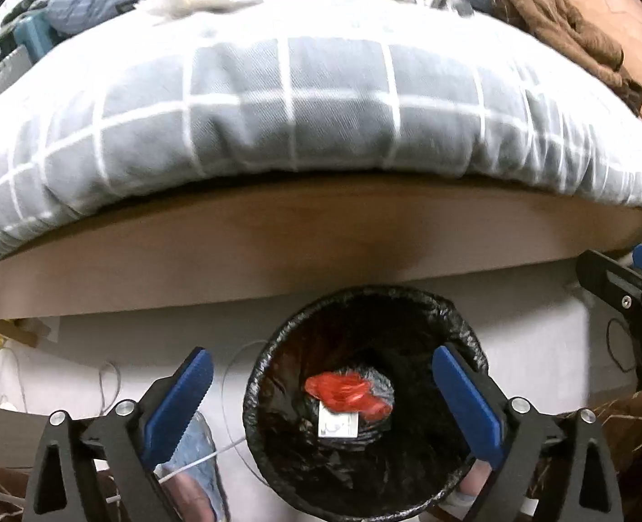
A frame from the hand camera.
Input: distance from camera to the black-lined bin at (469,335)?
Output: 0.294 m from the camera.
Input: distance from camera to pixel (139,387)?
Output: 0.465 m from the camera.
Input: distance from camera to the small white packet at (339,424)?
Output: 0.431 m from the camera.
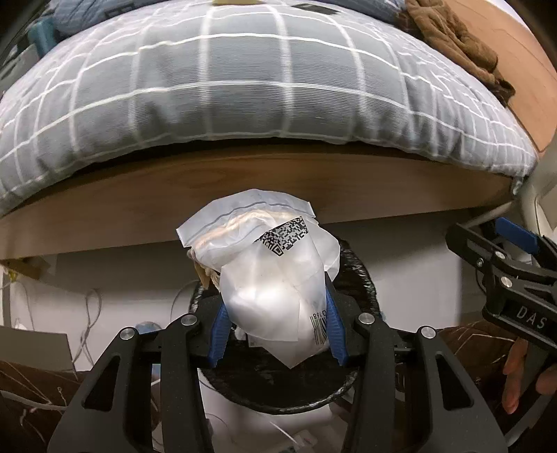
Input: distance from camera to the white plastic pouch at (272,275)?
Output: 0.098 m from the camera.
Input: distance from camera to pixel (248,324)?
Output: 0.091 m from the camera.
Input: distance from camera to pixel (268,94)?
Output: 0.106 m from the camera.
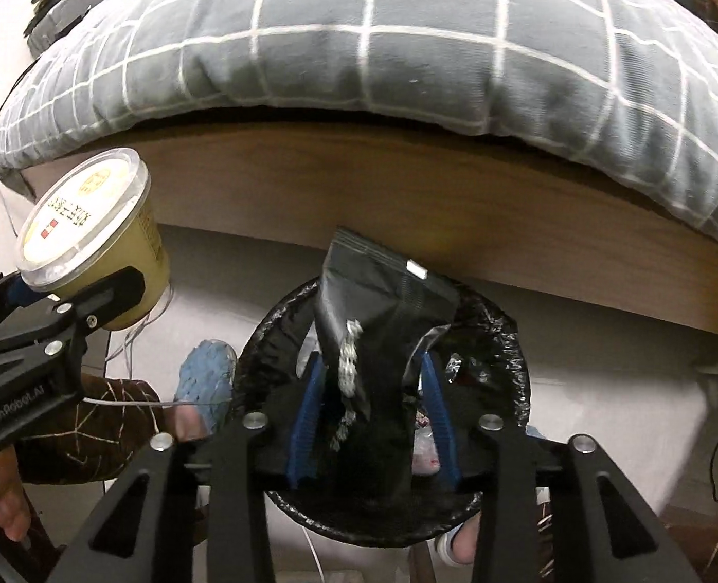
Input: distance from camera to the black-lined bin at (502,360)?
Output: 0.270 m from the camera.
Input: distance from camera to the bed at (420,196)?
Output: 0.197 m from the camera.
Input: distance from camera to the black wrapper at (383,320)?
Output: 0.116 m from the camera.
